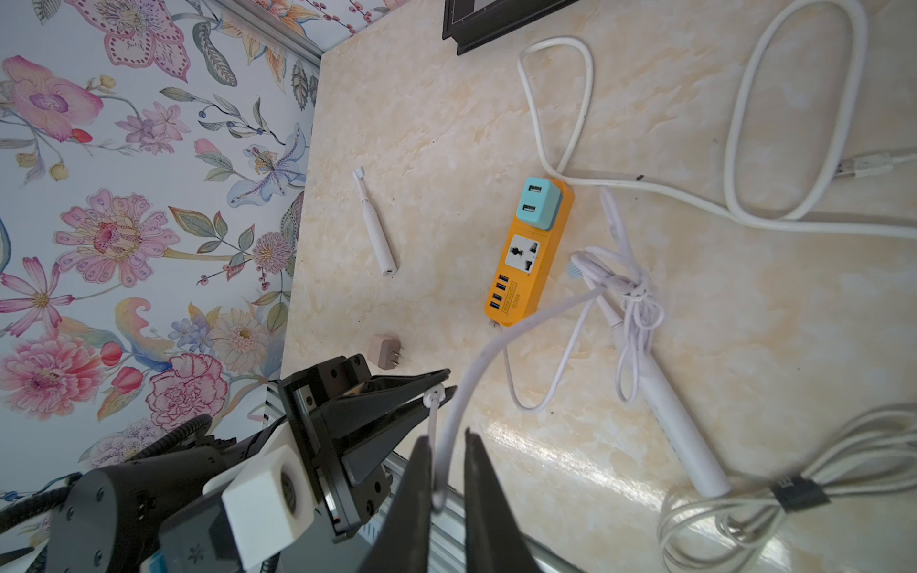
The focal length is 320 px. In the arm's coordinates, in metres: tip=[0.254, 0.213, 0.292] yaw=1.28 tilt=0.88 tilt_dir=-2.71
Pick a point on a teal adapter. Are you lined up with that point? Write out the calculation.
Teal adapter: pixel (539, 201)
Where the gripper would land if lowered vertically: (454, 455)
Gap right in the image ~ -0.051 m (measured parallel to the ground, though from here the point appears right of the landing spot)
Gap up in the image ~ 0.146 m
Image right, in the arm's axes = (cos(yaw), sin(yaw)) = (cos(1.28), sin(1.28)) = (0.287, 0.958)
Image up, in the arm's axes = (-sin(yaw), cos(yaw)) = (-0.958, 0.287)
Move = gap right * image right + gap up * image up = -0.051 * (0.287, 0.958) + 0.146 * (-0.958, 0.287) = (-0.155, -0.007) m
Goal = tip + move = (0.254, 0.213) + (-0.155, -0.007) = (0.099, 0.206) m
Length of the move = sqrt((-0.155)**2 + (-0.007)**2) = 0.155 m
Lined up (within 0.02 m)? 0.155 >= 0.02, so no
